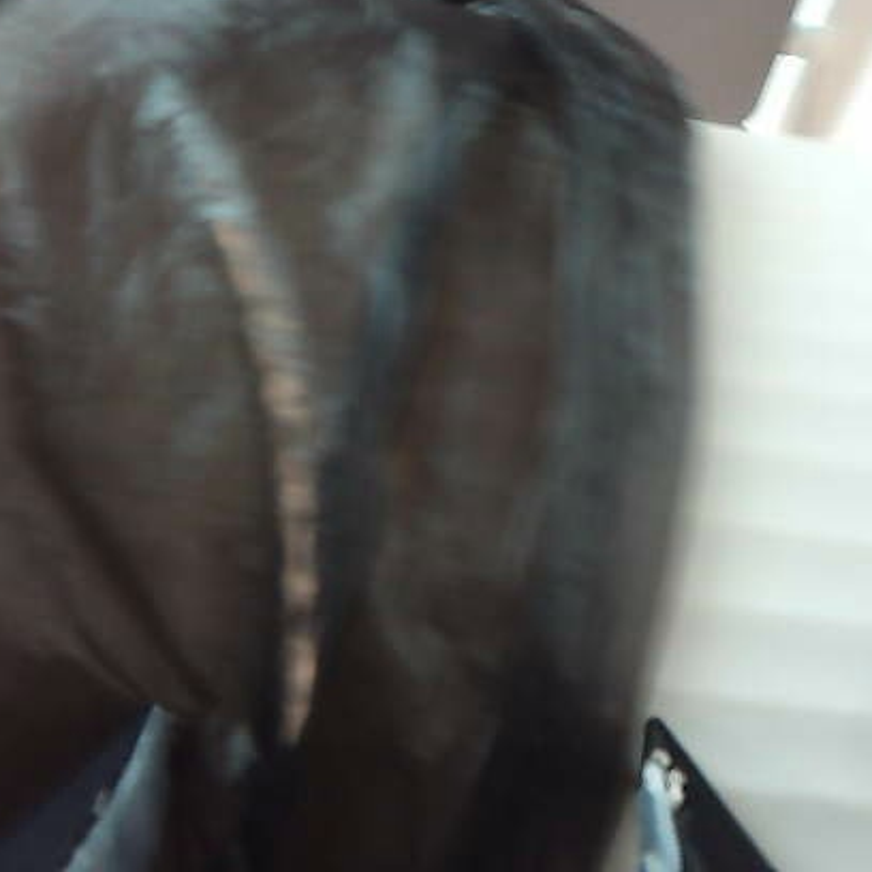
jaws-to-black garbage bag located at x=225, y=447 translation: Left: 1.8cm / up: 2.3cm / forward: 1.5cm.
